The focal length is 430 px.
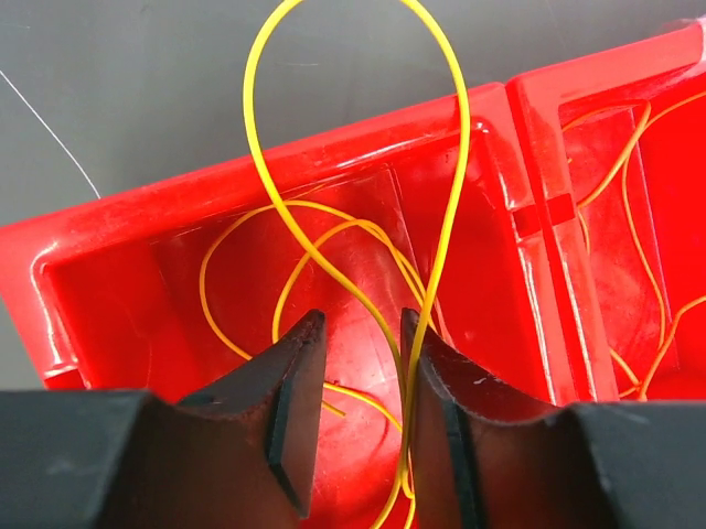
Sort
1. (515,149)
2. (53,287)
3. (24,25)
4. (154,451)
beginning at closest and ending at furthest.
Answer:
(154,451) < (53,287) < (515,149) < (24,25)

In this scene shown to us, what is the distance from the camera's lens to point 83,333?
9.2cm

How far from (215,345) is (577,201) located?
173 mm

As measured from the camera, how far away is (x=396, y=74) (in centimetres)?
17.6

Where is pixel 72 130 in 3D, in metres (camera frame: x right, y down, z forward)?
(-0.103, -0.048, 0.153)

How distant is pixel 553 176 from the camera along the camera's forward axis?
110mm

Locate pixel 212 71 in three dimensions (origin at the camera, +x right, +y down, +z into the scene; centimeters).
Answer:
(-5.5, -7.3, 16.0)

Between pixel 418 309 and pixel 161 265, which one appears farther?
pixel 418 309

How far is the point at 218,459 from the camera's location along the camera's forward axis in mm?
50

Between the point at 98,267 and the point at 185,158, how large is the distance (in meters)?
0.068

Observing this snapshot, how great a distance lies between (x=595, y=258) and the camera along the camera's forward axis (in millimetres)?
205

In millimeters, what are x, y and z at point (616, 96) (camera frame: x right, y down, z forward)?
(74, -49, 123)

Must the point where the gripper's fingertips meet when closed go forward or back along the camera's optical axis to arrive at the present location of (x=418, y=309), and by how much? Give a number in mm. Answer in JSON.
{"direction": "forward", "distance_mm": 40}

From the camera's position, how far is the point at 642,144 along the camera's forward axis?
0.202 meters

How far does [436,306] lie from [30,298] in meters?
0.140

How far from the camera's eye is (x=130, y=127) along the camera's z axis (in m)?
0.157

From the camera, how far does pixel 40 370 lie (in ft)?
0.287

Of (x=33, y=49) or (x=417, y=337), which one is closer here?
(x=417, y=337)

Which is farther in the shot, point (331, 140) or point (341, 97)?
point (341, 97)

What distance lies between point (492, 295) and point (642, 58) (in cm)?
7.5

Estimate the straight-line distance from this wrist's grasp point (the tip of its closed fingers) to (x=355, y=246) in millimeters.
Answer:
41

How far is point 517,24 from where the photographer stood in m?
0.185

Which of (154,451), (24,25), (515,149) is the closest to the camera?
(154,451)

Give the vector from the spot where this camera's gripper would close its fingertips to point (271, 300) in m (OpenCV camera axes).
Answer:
(-0.036, -0.005, 0.025)

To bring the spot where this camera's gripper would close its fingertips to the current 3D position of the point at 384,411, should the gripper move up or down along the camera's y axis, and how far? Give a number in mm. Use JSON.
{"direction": "down", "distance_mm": 45}

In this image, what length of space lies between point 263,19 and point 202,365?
0.136 meters

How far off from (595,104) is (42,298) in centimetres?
15.0
